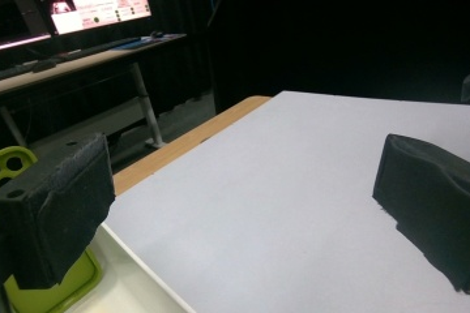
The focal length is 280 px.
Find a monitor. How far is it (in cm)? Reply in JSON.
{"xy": [76, 16], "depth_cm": 148.4}
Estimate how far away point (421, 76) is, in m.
0.944
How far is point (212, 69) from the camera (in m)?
1.542
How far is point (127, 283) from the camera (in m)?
0.255
